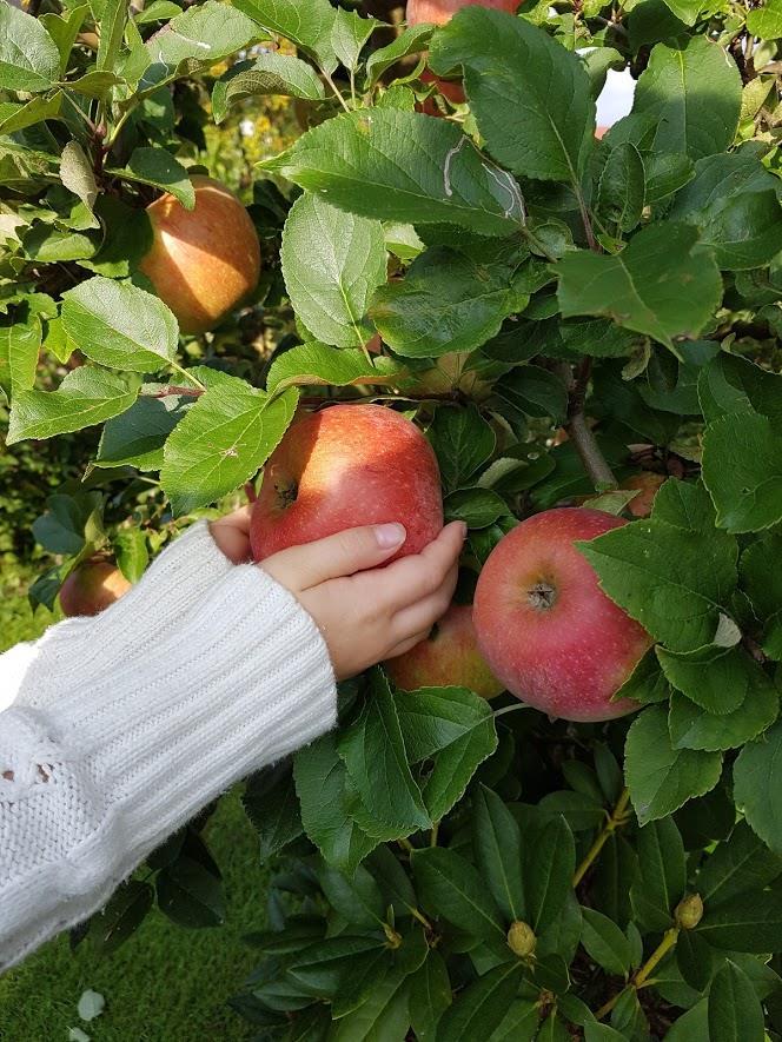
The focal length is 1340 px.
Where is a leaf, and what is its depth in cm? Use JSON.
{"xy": [403, 172], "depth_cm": 45.9}
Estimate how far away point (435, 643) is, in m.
0.581
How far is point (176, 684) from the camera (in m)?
0.548
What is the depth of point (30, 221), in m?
0.664
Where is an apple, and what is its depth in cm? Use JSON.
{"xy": [556, 618], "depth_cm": 51.1}
